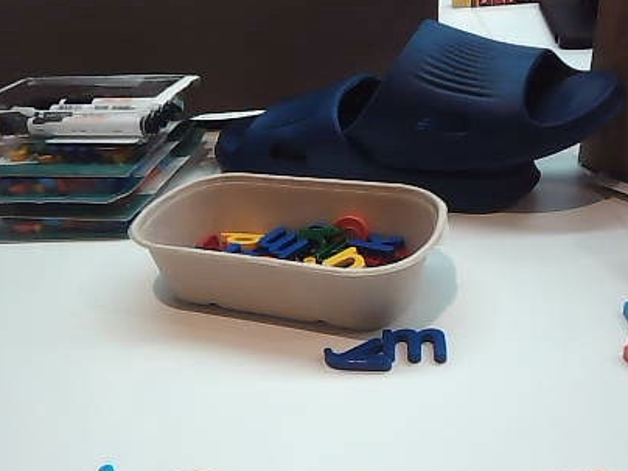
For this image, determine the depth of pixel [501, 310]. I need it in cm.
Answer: 40.9 centimetres
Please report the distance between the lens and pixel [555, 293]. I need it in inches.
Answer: 16.6 inches
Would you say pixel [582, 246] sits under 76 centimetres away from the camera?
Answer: yes
